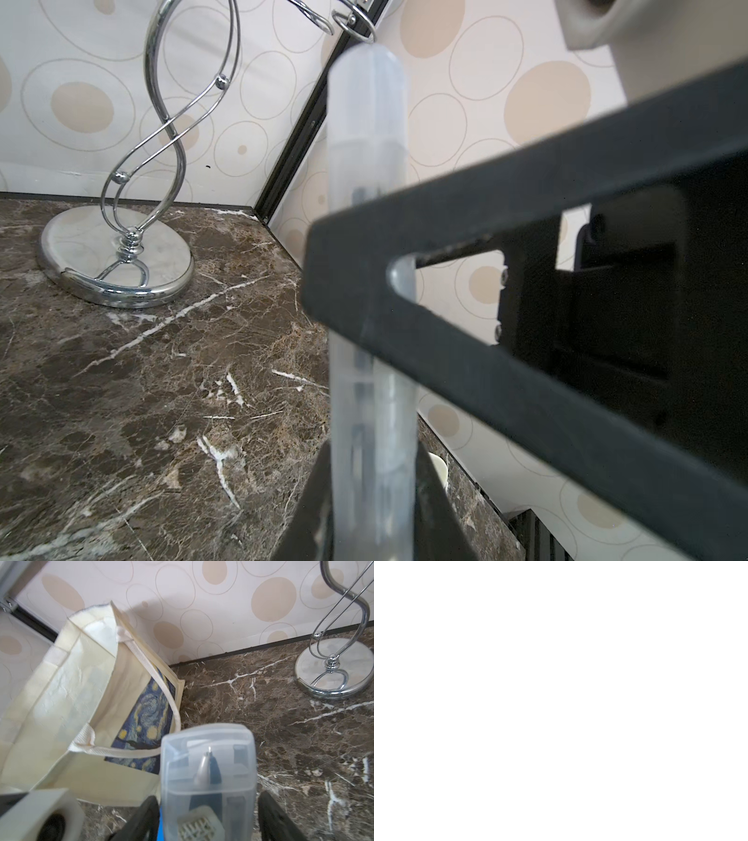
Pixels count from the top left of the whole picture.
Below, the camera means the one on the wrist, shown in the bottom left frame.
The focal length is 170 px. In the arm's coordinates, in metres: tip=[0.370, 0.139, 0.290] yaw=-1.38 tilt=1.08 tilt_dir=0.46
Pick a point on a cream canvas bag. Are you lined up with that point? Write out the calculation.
Cream canvas bag: pixel (49, 715)
Spot straight below the gripper: (274, 814)
Error right in the image ≈ -0.395 m
Error up in the image ≈ 0.162 m
Image right, in the arm's axes = (cos(yaw), sin(yaw)) = (cos(-1.38), sin(-1.38)) = (0.190, -0.982)
Image up, in the arm's axes = (-sin(yaw), cos(yaw)) = (0.982, 0.190)
Move = error right × image right + error up × image up = -0.395 × (0.190, -0.982) + 0.162 × (0.982, 0.190) = (0.084, 0.419) m
New position = tip + move = (0.370, 0.139) + (0.084, 0.419) = (0.454, 0.558) m
Distance to move = √(0.084² + 0.419²) = 0.427 m
Lined up (within 0.02 m)? 0.427 ≥ 0.02, so no
